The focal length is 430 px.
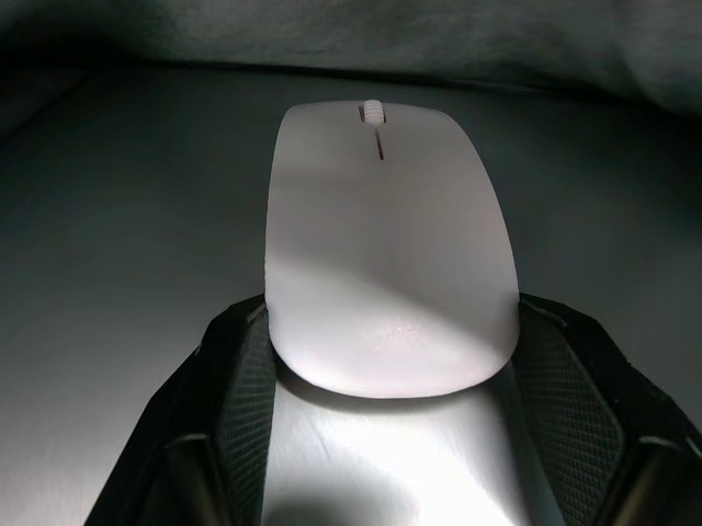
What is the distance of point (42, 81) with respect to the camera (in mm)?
172

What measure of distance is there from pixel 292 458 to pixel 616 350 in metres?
0.065

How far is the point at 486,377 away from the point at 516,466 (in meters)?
0.019

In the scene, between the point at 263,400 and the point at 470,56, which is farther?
the point at 470,56

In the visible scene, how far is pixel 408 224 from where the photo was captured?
102 millimetres

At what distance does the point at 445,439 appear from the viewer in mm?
93

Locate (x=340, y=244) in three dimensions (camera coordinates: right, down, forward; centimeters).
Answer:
(-0.2, -0.4, 9.6)

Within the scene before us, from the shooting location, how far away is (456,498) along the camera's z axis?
8.6 cm

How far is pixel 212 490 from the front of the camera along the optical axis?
2.38 inches

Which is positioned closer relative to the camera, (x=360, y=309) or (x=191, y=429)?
(x=191, y=429)

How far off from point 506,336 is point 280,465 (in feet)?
0.177

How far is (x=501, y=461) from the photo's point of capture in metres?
0.090

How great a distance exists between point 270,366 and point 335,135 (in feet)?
0.218

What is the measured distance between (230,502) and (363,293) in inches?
1.75

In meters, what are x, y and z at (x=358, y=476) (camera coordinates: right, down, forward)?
(0.001, 0.044, 0.088)

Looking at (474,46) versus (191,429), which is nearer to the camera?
(191,429)

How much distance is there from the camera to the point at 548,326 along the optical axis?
7.9 centimetres

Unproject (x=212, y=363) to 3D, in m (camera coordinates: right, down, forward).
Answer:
(-0.023, 0.017, 0.070)

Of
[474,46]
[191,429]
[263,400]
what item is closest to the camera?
[191,429]

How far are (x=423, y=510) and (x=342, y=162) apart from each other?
0.270 feet

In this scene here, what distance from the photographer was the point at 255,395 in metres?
0.077

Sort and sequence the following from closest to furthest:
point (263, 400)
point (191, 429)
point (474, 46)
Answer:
point (191, 429) → point (263, 400) → point (474, 46)

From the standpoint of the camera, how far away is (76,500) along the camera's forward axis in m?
0.085
